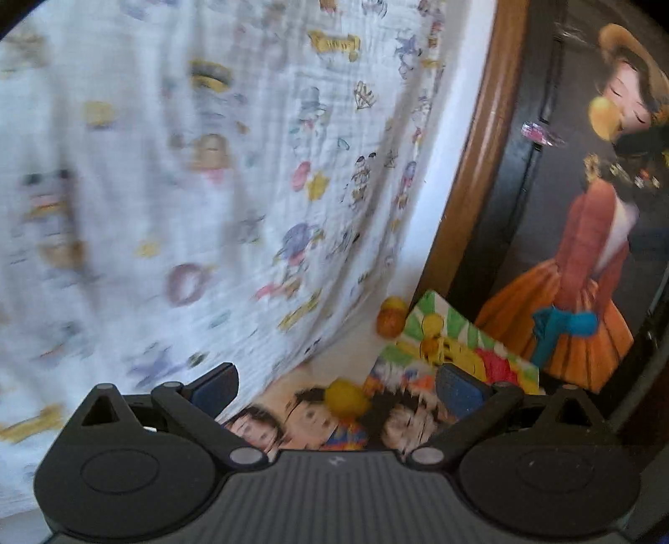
(1) Checking: how far is the orange dress from my camera right now (centimetres)? Round it. Don't use digits.
Solution: Seventy-two centimetres
(2) gripper aperture needed for the orange-brown fruit at [390, 320] (centimetres)? Round it. Don't use digits.
Solution: Six centimetres
(3) The yellow-green fruit at [345, 396] vs the orange-brown fruit at [390, 320], which is nearer the lens?
Solution: The yellow-green fruit
(4) Find the depth of the cartoon-print table cover. I need it in centimetres. Round it. Don't use digits.
Solution: Sixty-eight centimetres
